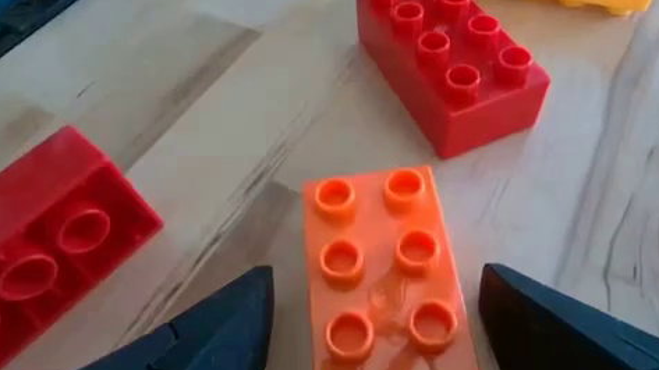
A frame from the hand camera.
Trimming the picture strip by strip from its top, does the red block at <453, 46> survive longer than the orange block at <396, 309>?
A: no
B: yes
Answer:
A
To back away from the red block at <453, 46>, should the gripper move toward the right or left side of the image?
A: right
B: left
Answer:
B
